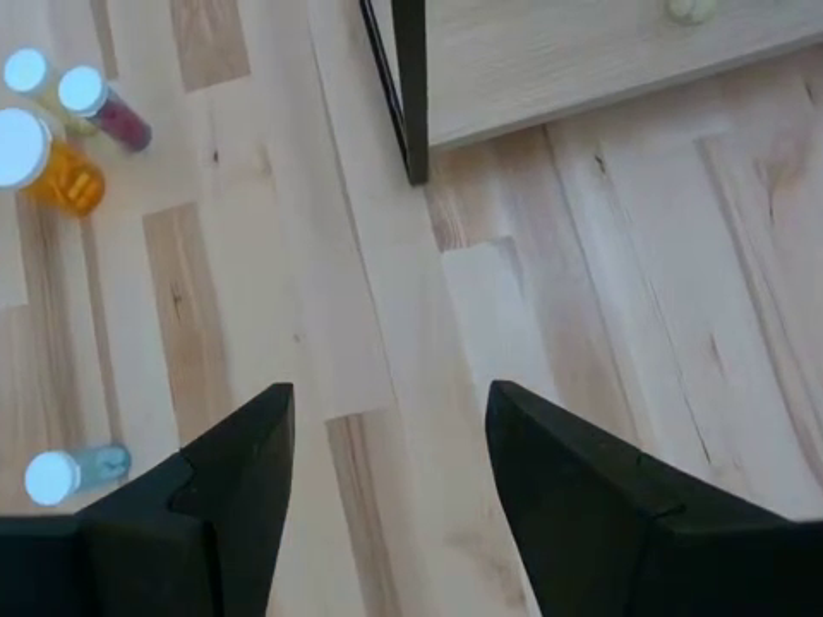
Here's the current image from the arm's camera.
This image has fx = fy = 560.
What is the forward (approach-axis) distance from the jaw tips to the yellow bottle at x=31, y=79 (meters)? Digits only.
0.24
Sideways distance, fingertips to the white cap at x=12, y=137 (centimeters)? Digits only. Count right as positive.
-19
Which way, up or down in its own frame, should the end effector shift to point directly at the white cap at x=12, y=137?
up
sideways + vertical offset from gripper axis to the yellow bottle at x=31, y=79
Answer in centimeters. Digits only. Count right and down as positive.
-19, -7
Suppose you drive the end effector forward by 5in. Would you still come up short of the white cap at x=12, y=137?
Yes.
